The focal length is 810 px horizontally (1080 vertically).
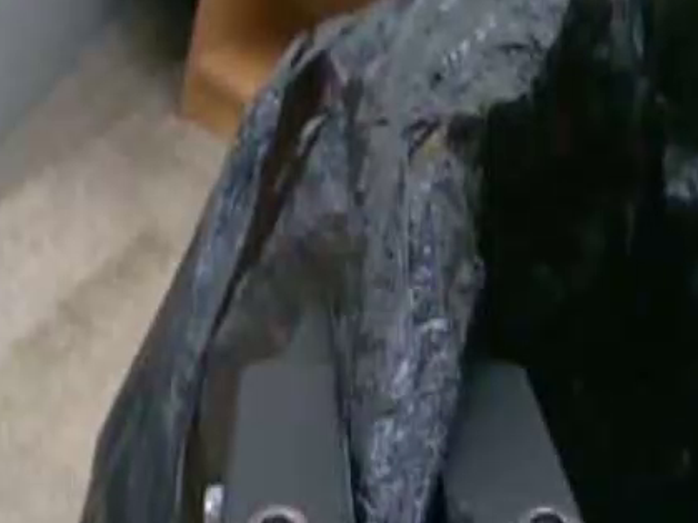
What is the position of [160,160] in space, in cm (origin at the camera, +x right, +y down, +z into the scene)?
(-23.5, -9.4, 100.7)

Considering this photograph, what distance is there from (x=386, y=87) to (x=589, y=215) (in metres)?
0.08

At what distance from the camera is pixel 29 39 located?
896 mm

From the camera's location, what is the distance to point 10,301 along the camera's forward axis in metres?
0.77

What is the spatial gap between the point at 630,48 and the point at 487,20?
0.181ft

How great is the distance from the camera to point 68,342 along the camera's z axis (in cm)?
76.0

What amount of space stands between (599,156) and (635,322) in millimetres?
52

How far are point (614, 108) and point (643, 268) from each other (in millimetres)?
48

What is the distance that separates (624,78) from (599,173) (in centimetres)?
1.8

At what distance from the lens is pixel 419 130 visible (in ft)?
0.37

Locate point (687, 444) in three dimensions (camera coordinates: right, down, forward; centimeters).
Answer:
(9.5, 3.9, 23.5)

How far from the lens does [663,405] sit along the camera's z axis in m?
0.23

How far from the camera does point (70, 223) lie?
0.87 meters

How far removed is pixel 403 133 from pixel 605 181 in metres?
0.09

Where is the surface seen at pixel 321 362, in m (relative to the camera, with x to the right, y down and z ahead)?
(-0.004, 0.011, 0.117)

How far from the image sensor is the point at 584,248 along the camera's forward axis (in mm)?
193

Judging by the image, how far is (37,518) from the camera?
626mm

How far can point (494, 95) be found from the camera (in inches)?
4.59
